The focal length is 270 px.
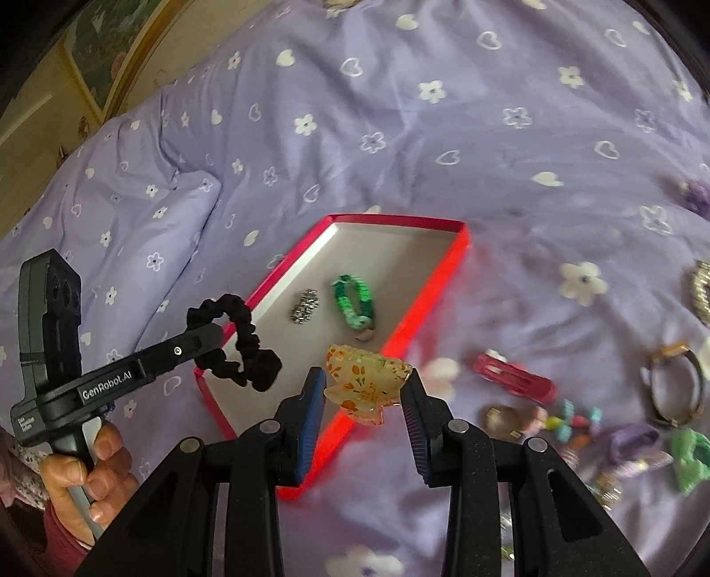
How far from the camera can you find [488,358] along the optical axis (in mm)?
170

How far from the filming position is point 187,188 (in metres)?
0.58

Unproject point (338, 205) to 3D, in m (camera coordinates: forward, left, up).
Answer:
(0.413, 0.036, 0.157)

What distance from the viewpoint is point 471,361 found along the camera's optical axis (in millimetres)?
181

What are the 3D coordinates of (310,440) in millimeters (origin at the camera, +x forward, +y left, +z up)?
(78, 16, -43)

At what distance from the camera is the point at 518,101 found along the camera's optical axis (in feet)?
0.92

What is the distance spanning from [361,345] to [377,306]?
0.04 m

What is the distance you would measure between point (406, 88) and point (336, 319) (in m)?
0.38

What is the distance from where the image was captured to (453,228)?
0.25m

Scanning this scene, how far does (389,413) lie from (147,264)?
0.62 m

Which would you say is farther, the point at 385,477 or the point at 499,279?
the point at 499,279

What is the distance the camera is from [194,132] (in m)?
0.51

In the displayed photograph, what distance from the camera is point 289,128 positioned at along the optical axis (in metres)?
0.43

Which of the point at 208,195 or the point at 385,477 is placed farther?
the point at 208,195

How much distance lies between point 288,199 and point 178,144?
480 mm

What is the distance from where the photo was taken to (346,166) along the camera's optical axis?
42.2 centimetres

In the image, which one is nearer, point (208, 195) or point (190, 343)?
point (190, 343)
